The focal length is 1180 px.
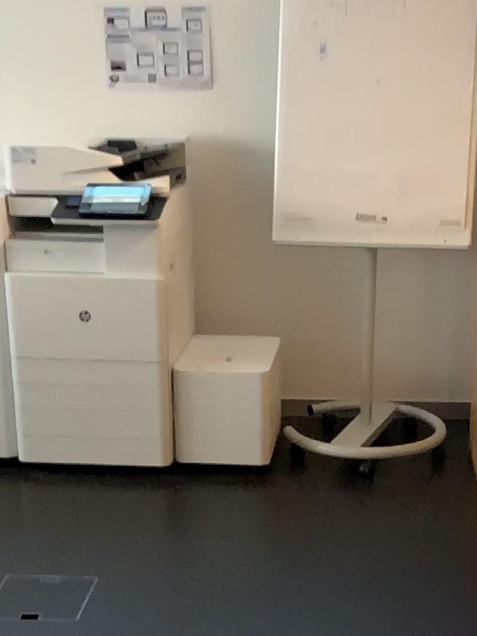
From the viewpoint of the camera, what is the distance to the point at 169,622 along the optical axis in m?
3.18

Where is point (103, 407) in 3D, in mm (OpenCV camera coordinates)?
(-491, 326, 4284)

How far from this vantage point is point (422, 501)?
406cm

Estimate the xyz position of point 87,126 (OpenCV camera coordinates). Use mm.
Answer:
(-604, -758, 4822)

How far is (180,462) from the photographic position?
14.3ft

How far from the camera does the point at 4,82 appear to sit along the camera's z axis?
4806mm

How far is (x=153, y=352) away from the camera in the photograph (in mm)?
4201

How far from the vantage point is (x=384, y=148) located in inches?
169

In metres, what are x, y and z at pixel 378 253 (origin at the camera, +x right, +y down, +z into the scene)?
(0.54, -0.24, 4.52)

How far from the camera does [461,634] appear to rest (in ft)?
10.2

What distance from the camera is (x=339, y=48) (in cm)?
430

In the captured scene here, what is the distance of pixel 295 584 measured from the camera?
11.2ft

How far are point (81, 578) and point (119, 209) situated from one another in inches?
52.1
